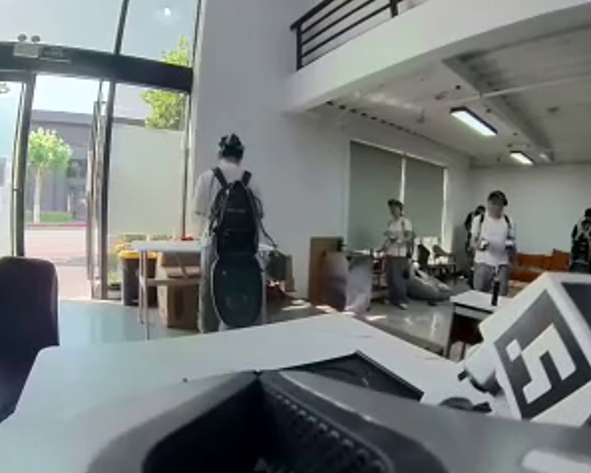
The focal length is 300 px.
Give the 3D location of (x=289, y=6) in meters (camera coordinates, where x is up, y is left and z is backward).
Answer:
(3.360, 0.016, -3.753)

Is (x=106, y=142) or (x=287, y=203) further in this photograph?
(x=287, y=203)

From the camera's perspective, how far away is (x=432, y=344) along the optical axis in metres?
2.947

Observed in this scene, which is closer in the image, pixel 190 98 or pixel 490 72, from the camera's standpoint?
pixel 490 72

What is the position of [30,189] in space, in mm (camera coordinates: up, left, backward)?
(486, 2772, -2456)

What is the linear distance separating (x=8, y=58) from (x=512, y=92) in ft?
18.035

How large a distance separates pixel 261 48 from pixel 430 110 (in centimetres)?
255.1

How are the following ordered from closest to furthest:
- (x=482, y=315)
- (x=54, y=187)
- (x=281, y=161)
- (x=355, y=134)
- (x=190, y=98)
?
(x=482, y=315) < (x=54, y=187) < (x=190, y=98) < (x=281, y=161) < (x=355, y=134)

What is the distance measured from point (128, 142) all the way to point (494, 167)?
6.714 m

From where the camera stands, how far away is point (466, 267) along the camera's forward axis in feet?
20.707

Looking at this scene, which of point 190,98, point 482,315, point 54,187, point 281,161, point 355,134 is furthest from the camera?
point 355,134

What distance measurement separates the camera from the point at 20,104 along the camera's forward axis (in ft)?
7.313

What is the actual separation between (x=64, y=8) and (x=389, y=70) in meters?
3.636

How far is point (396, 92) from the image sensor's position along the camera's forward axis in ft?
11.925

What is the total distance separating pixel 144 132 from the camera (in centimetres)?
311.5

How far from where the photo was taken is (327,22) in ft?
11.443

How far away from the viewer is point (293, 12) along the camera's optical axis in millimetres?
3797

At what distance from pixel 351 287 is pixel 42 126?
13.930 feet

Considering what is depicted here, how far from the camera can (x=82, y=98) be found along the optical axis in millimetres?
2654

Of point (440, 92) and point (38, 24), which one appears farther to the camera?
point (440, 92)

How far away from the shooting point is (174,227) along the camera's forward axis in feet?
11.343

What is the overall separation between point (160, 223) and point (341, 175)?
2.758 metres

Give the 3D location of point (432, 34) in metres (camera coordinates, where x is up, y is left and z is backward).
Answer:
(1.644, -1.166, -2.117)
